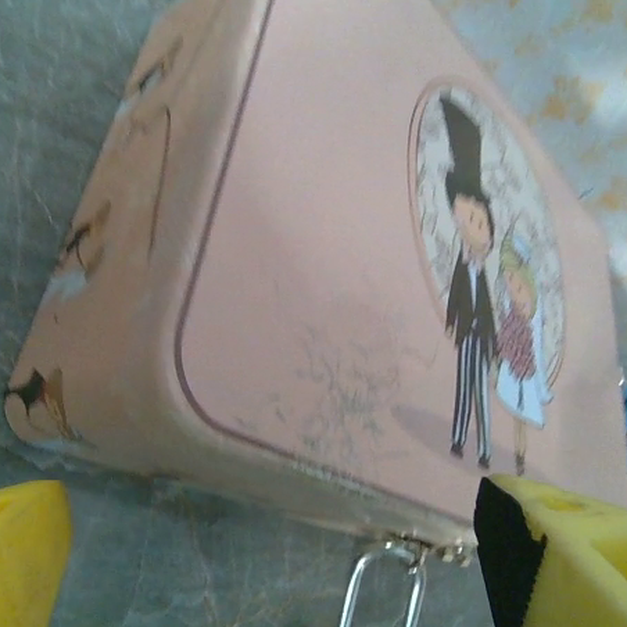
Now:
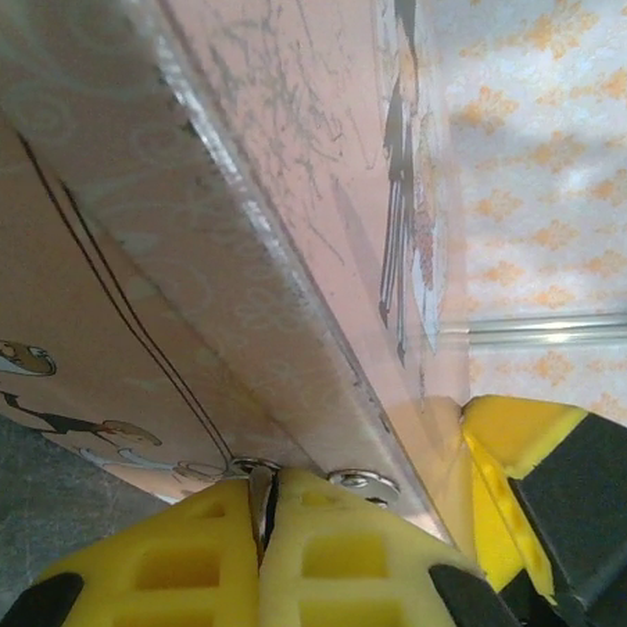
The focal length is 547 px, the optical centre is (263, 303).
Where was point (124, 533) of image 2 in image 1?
on the gripper
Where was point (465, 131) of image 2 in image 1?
out of view
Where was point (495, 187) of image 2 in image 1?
out of view
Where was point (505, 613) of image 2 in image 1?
on the gripper
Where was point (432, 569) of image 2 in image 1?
on the gripper
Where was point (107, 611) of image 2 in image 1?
on the gripper
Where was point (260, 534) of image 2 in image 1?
on the gripper
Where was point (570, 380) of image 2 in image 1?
out of view
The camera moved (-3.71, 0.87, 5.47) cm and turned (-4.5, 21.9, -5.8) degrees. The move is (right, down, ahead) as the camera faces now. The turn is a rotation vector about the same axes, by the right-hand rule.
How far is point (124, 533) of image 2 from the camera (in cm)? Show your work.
Same point in image 1: it moves with the camera, so can't triangulate
Estimated depth ≈ 7.2 cm
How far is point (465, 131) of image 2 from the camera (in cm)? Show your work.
Same point in image 1: out of view, so can't triangulate
Estimated depth ≈ 55.7 cm
